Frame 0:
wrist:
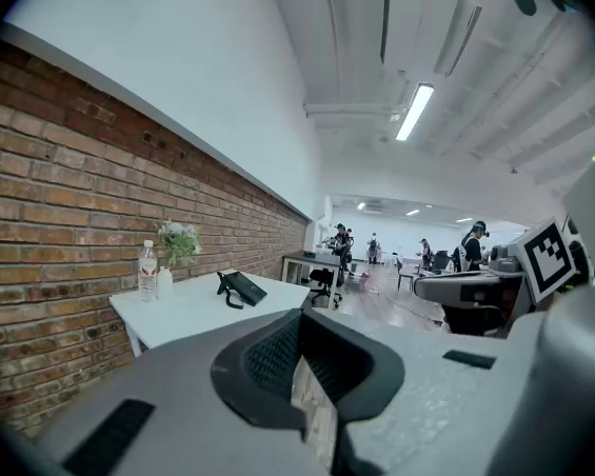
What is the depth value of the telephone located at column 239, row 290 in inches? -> 25.5 inches
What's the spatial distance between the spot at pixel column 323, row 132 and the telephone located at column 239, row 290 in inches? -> 124.7 inches
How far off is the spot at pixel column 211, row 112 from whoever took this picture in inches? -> 22.3 inches
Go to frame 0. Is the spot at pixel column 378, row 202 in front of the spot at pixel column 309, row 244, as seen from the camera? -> no
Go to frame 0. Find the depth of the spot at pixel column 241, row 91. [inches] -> 27.5 inches
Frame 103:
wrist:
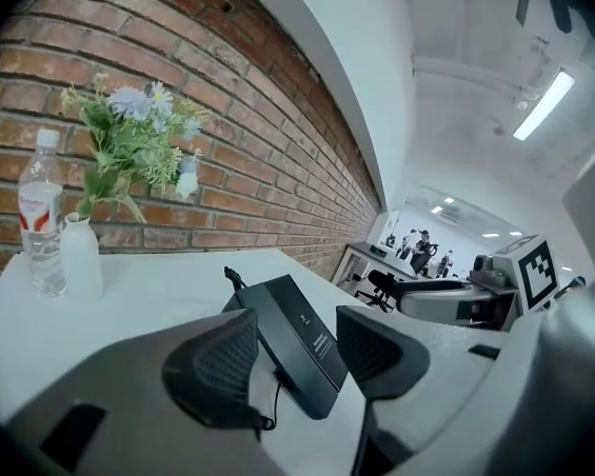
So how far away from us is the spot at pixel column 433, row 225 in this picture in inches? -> 140.4 inches
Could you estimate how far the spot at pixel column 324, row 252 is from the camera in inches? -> 48.9 inches
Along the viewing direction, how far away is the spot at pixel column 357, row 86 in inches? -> 16.9 inches
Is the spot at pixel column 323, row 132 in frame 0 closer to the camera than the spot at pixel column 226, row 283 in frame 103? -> no
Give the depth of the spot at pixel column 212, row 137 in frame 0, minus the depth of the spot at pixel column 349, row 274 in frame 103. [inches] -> -79.6 inches
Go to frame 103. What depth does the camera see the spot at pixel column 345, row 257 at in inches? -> 67.6 inches
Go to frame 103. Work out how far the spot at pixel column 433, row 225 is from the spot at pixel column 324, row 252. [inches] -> 165.5 inches
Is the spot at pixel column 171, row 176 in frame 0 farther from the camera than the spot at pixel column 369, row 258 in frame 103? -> no
